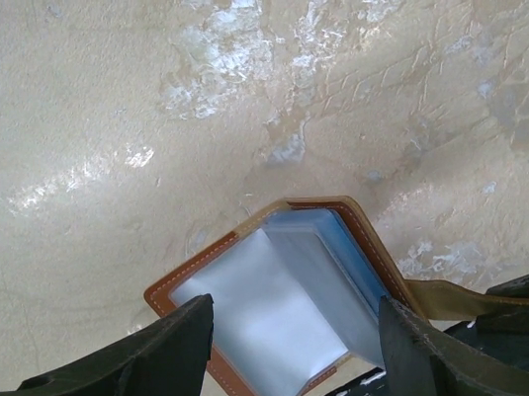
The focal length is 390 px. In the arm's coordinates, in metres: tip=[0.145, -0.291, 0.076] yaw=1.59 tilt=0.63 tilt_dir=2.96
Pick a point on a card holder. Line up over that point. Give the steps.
Card holder: pixel (260, 379)
Where the gripper would land: (282, 263)
Error right in the picture ≈ -0.013 m
Error up in the picture ≈ -0.066 m
Picture right, in the arm's axes = (cos(yaw), sin(yaw)) = (cos(1.59), sin(1.59)) = (-0.019, 1.000)
Picture up, in the arm's axes = (-sin(yaw), cos(yaw)) = (-1.000, -0.019)
Move = error right × picture right + error up × picture up = -0.013 × (-0.019, 1.000) + (-0.066) × (-1.000, -0.019) = (0.066, -0.012) m
Goal = tip + move = (0.145, -0.291) + (0.066, -0.012) = (0.211, -0.303) m
Distance to move = √(0.066² + (-0.012)²) = 0.067 m
Already lined up (within 0.02 m)? 0.067 ≥ 0.02, so no
